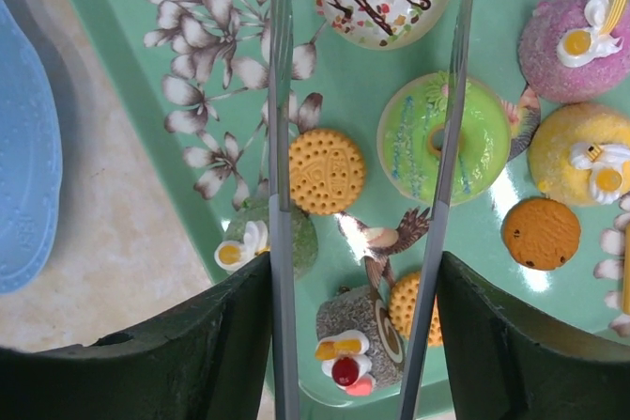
(1) How far does the hand need to go straight ahead to be even with the pink treat? No need to be exact. Say it as you would aloud.
Solution: Nine centimetres
(2) the white flower at (237,253) less than 4 centimetres from the end effector fingertips
Answer yes or no.
Solution: No
(3) does the gripper need to shift right to line up with the pink treat
Answer yes or no.
Solution: Yes
